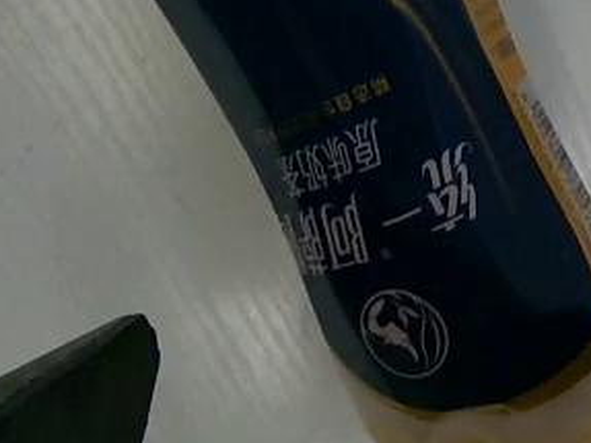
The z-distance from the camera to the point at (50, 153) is 20.1 cm.
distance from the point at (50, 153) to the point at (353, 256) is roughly 9.2 cm
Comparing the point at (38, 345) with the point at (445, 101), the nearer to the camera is the point at (445, 101).
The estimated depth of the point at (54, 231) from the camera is 20.6 cm.
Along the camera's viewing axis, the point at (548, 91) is 18.2 cm out.
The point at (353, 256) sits 14.2 cm from the camera.
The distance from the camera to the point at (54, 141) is 20.0 cm.
